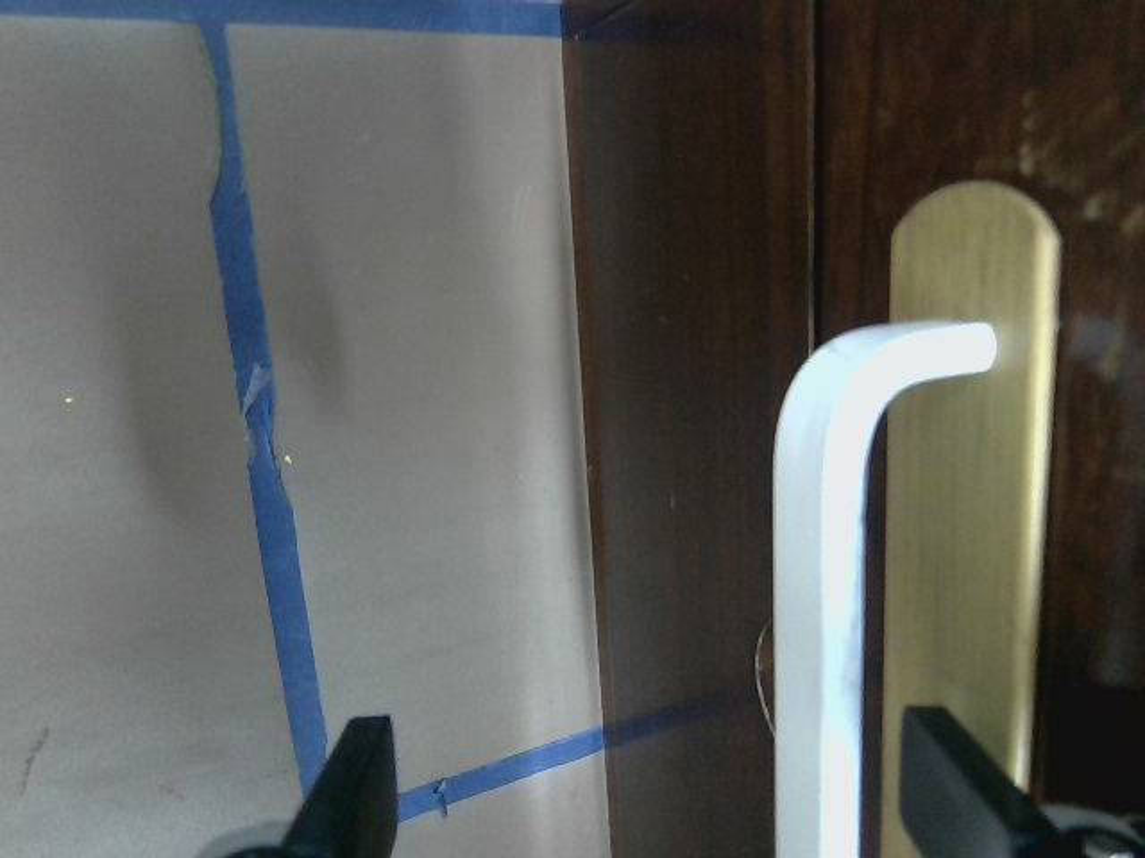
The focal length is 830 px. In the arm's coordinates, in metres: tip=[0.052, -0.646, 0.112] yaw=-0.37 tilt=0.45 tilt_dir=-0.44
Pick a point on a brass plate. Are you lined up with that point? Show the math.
Brass plate: at (975, 503)
Going straight down, the gripper lands at: (459, 566)
Offset right in the picture ≈ 0.035 m
Offset up in the picture ≈ 0.050 m
Picture right, in the arm's axes = (cos(yaw), sin(yaw)) = (cos(-0.37), sin(-0.37)) = (0.932, -0.362)
Picture up, in the arm's axes = (-sin(yaw), cos(yaw)) = (0.362, 0.932)
Move = offset right × picture right + offset up × picture up = 0.035 × (0.932, -0.362) + 0.050 × (0.362, 0.932) = (0.051, 0.034) m
Target = tip + move = (0.052, -0.646) + (0.051, 0.034) = (0.103, -0.612) m
Length of the move = √(0.051² + 0.034²) = 0.061 m
Lined up (within 0.02 m)? 0.061 ≥ 0.02, so no
